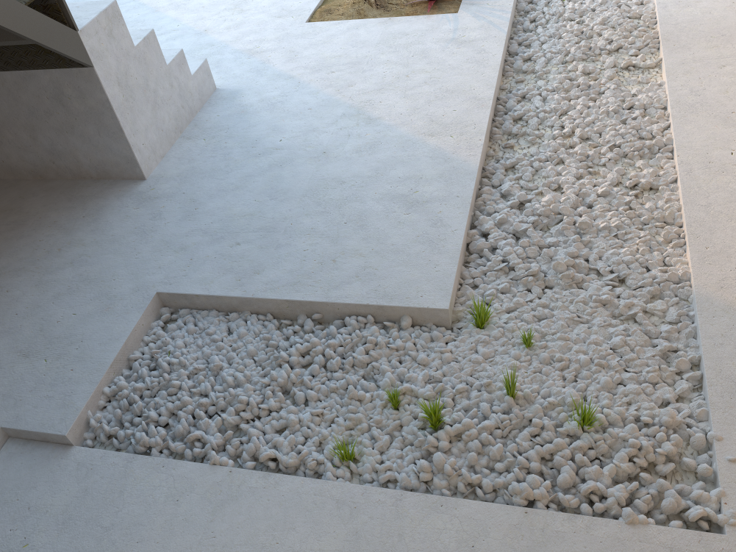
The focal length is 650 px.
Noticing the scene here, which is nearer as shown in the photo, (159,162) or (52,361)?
(52,361)

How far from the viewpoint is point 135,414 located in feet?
7.43

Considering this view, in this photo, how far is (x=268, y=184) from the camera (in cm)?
311

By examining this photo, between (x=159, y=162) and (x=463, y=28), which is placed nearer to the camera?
(x=159, y=162)

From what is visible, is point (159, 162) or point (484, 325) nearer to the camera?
point (484, 325)

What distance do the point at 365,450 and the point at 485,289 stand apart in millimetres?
823

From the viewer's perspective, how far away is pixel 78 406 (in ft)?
7.34

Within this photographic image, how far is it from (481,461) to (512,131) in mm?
1907

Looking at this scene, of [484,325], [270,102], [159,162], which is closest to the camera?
[484,325]

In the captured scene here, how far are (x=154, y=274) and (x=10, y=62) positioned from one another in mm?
1210

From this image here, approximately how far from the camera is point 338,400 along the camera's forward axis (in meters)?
2.17

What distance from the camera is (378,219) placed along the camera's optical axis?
2779 mm

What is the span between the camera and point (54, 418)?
2210mm

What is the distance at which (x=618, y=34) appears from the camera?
12.7 ft

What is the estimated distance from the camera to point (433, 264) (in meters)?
2.51

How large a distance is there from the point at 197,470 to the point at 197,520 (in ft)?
0.60

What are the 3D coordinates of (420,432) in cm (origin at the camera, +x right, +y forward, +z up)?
(17, 204, -50)

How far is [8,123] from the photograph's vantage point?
327cm

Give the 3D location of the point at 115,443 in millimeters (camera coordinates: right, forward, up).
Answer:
(-871, 2194, -578)

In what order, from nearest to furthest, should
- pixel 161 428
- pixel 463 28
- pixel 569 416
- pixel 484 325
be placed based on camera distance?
pixel 569 416, pixel 161 428, pixel 484 325, pixel 463 28

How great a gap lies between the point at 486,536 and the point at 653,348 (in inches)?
35.1

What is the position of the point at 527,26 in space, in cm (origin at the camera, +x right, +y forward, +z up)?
(97, 414, 152)

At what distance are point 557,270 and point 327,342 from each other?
909 mm
